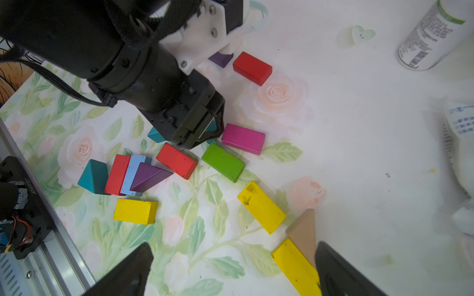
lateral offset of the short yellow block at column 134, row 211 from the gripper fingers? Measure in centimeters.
14 left

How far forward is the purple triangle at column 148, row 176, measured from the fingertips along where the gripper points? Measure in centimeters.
14

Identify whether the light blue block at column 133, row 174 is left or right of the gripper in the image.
left

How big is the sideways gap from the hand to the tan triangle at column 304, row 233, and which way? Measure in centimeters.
8 right

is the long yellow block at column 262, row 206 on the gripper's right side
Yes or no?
yes

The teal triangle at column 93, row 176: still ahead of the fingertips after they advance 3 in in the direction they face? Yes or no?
yes

